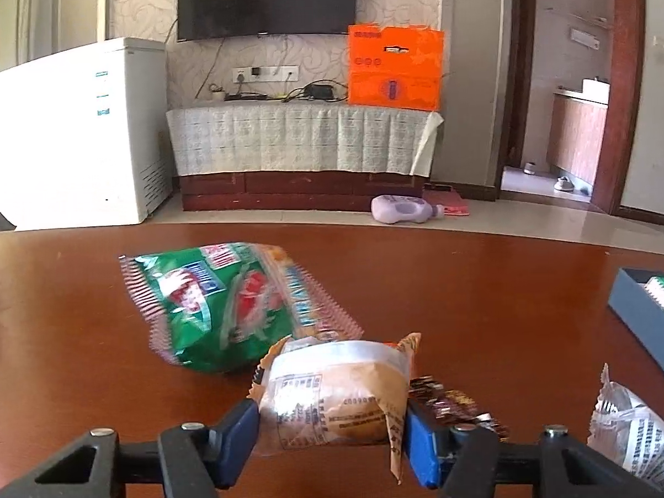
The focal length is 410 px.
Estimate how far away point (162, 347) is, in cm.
21.1
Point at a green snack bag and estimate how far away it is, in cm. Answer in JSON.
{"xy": [226, 307], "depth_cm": 22.7}
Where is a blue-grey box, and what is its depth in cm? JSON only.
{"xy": [661, 346], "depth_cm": 25.2}
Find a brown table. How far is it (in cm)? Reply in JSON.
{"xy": [495, 296], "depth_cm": 34.0}
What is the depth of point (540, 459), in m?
0.082
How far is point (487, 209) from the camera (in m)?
2.033
